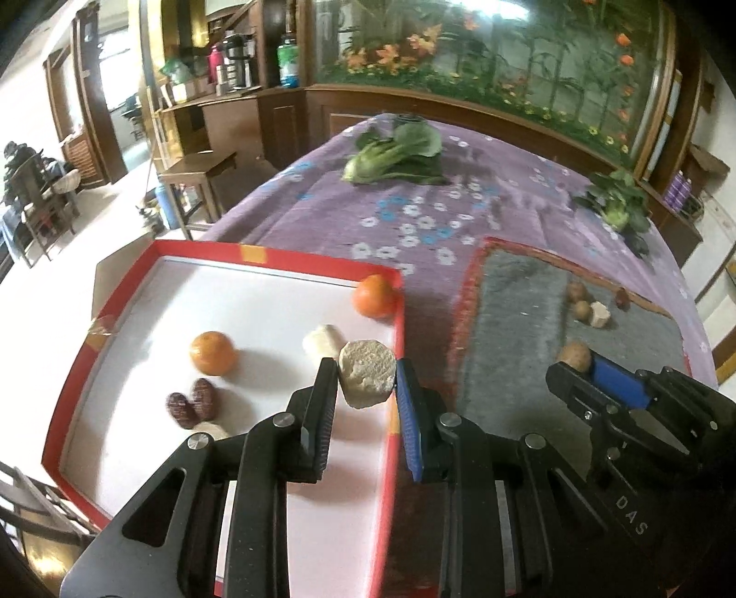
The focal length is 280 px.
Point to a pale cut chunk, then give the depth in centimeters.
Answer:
(367, 378), 11.1 centimeters

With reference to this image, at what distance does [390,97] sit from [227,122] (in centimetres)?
88.2

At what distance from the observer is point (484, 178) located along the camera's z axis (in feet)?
1.421

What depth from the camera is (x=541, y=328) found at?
23.3 cm

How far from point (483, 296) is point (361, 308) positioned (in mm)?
121

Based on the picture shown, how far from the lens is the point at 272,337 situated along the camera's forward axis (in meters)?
0.208

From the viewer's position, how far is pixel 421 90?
1.040 m

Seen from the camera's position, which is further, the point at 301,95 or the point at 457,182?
the point at 301,95

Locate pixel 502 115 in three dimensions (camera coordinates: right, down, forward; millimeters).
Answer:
(627, -841, 977)

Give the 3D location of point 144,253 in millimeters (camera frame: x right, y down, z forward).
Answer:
(-227, -48, 224)

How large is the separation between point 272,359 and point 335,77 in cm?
146.3

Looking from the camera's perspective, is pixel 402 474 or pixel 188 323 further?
pixel 188 323

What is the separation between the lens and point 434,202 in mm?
365

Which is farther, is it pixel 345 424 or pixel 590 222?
pixel 590 222

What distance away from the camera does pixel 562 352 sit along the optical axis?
0.425 ft

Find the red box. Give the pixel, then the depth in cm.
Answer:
[161,250], 24.6 cm

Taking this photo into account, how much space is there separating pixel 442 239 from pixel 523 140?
46.27 inches

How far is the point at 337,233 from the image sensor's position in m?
0.314

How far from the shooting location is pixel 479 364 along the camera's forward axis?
0.209m
